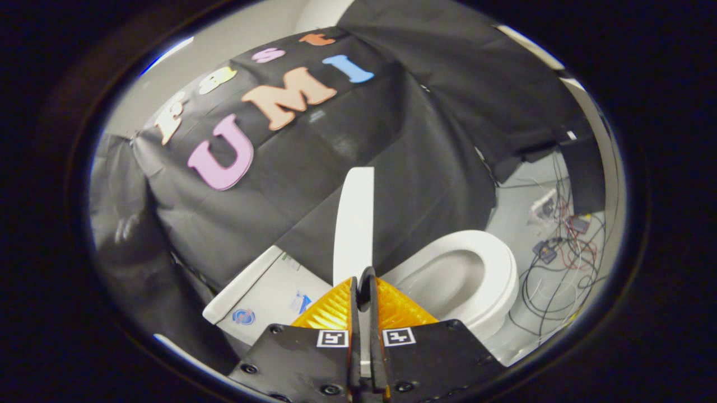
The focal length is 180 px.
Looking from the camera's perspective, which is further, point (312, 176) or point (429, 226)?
point (429, 226)

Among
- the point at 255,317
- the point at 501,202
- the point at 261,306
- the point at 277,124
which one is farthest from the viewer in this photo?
the point at 501,202

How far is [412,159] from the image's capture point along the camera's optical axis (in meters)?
0.767

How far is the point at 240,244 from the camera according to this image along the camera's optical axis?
60.6 centimetres

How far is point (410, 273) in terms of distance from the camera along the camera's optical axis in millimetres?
402

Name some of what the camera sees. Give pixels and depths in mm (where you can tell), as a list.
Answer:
- white tank (264,297): 304 mm
- pale floor (516,224): 633 mm
- white toilet lid (353,224)
- white toilet seat (499,267)
- open bowl (454,277)

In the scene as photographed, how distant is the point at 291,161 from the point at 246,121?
0.997 feet

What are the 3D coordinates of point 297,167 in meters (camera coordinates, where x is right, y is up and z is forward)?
(-0.254, 0.187, 0.664)

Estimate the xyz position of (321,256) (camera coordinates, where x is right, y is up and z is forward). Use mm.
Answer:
(-164, -213, 691)

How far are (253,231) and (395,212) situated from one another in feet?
1.926

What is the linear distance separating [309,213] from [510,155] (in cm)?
107.3

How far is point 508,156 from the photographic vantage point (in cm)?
72.6

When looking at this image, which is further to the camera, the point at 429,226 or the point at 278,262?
the point at 429,226

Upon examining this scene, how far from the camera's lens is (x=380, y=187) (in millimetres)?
732

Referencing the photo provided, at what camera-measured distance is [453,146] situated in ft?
2.635

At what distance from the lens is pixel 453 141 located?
0.806 m

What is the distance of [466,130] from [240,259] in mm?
1324

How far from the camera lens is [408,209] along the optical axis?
756 mm
